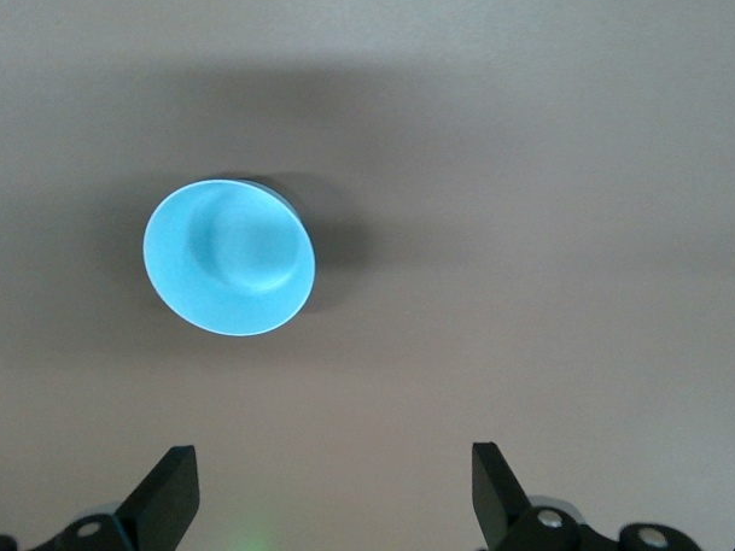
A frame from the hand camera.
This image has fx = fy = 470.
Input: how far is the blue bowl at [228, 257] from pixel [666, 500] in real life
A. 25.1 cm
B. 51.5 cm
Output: B
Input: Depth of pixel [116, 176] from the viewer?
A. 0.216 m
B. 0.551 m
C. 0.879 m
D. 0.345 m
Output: D
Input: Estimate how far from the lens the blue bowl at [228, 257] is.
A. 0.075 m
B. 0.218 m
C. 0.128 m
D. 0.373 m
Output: D
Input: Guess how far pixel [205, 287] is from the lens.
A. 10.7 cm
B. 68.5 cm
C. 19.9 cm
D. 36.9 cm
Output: D
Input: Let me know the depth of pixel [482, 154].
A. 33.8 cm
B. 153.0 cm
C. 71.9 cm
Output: A
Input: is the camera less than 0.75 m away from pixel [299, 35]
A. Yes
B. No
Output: A
